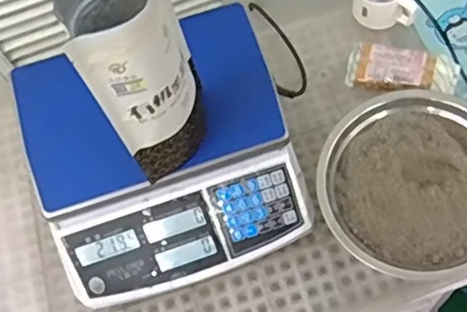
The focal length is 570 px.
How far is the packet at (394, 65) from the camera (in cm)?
72.3
